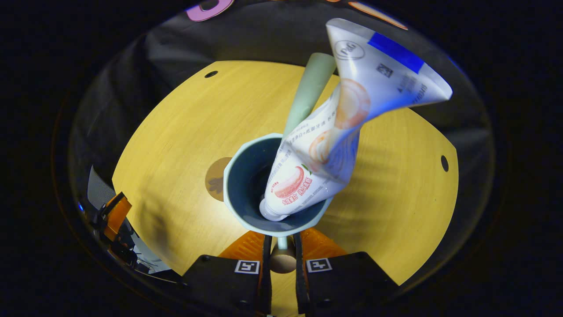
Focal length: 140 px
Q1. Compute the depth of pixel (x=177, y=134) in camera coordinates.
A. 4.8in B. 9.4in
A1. B

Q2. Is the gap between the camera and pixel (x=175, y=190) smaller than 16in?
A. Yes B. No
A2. A

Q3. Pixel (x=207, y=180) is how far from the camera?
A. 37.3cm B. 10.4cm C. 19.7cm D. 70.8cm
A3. C

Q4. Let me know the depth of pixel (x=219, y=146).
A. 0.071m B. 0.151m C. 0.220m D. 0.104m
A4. C

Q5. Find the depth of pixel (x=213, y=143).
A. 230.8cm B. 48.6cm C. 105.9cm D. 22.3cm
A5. D

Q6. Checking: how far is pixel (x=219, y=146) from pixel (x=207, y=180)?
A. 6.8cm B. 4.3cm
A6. A

